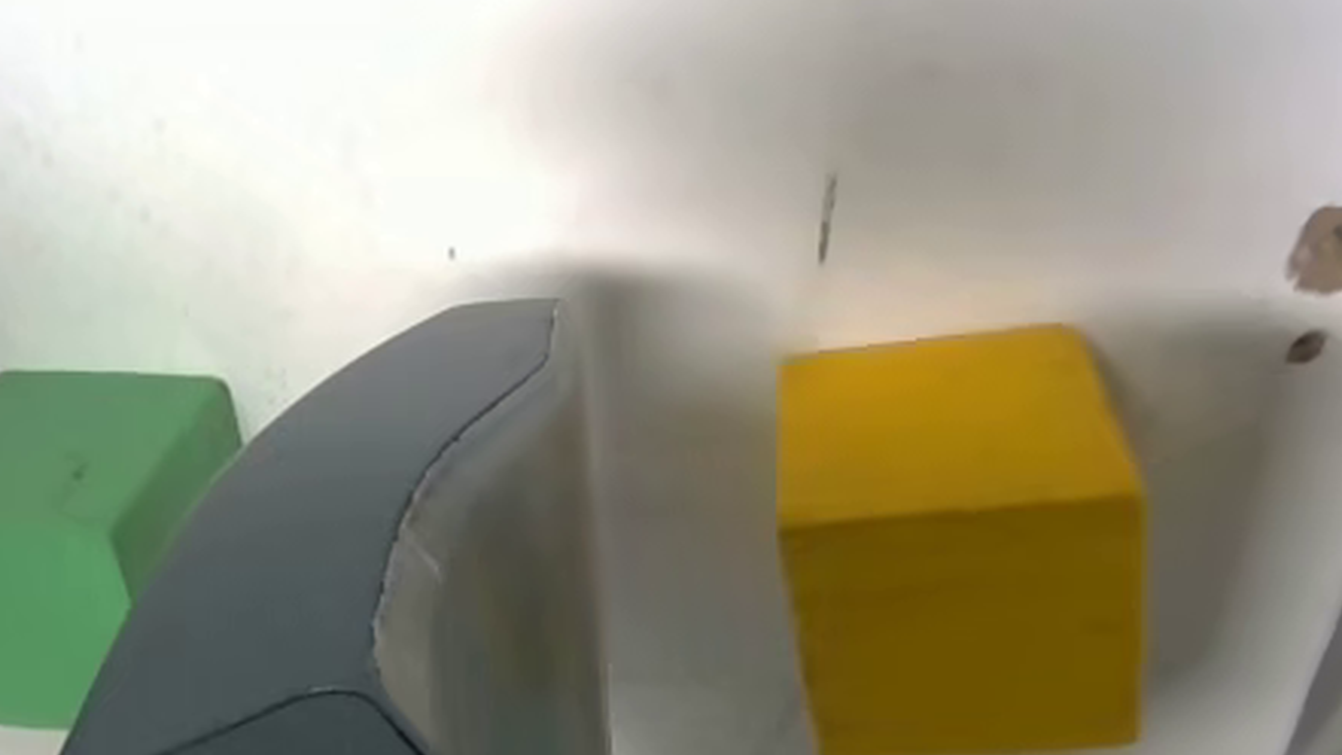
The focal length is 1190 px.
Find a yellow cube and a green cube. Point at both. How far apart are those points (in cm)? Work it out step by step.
Yellow cube: at (957, 473), depth: about 14.1 cm
Green cube: at (16, 534), depth: about 15.6 cm
Difference in the image plane: about 11.9 cm
Depth difference = 15.6 - 14.1 = 1.5 cm
Straight-line distance = sqrt(difference in the image plane^2 + depth difference^2) = sqrt(11.9^2 + 1.5^2) = 12.0 cm
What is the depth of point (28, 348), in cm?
19.1
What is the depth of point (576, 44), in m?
0.151
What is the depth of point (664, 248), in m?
0.164
